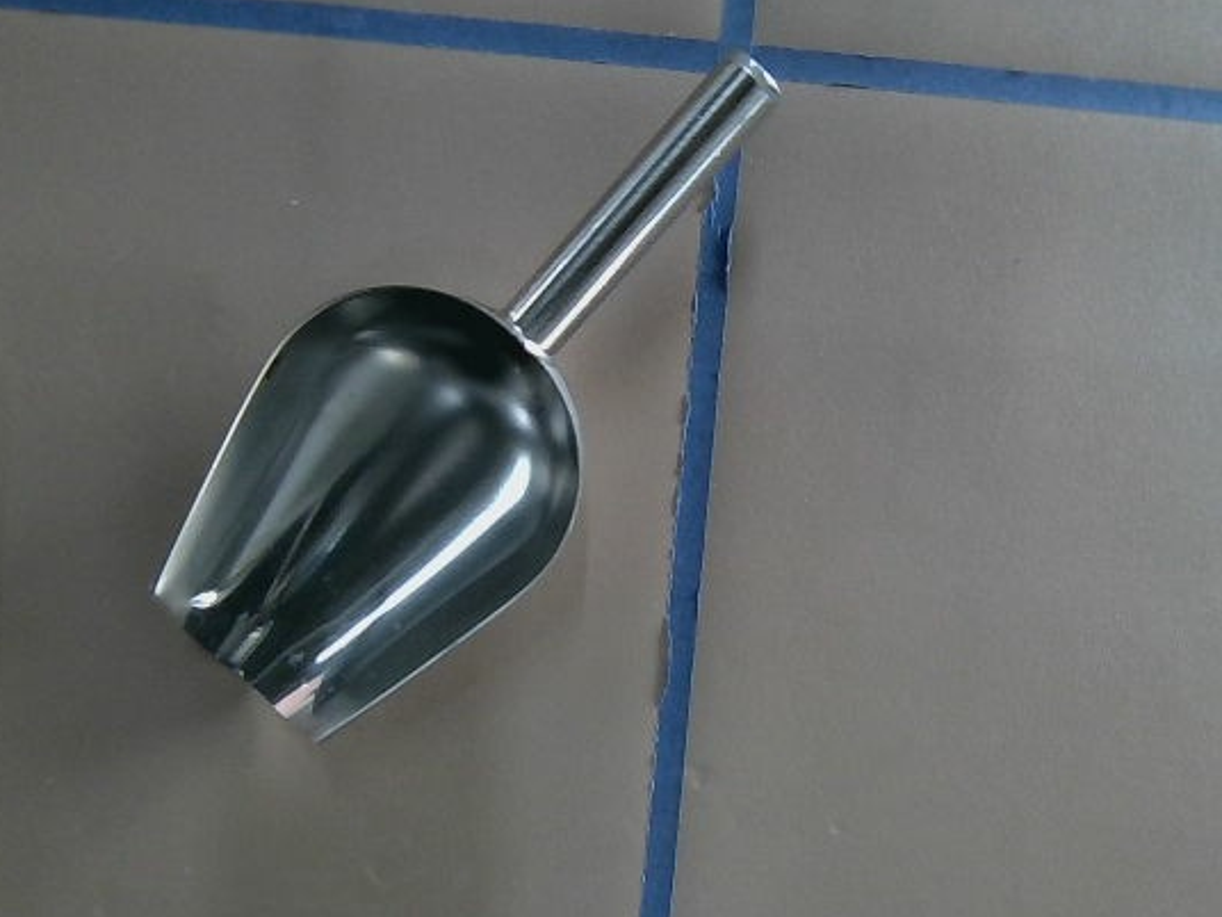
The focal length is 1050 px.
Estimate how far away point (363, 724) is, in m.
0.34
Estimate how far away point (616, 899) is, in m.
0.35
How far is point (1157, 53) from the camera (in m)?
0.33
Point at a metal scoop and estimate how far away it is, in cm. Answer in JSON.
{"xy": [381, 518], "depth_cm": 31.0}
